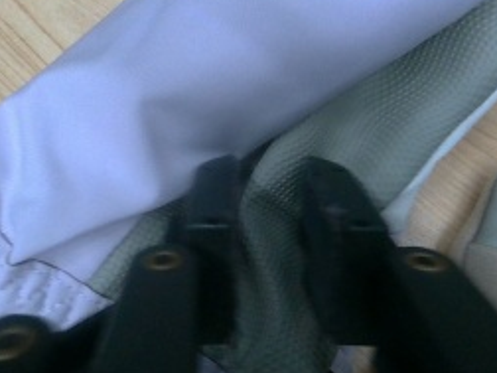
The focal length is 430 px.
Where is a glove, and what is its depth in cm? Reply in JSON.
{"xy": [237, 42], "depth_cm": 8.5}
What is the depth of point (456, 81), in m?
0.11
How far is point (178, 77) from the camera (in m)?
0.08
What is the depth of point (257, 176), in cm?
10.0
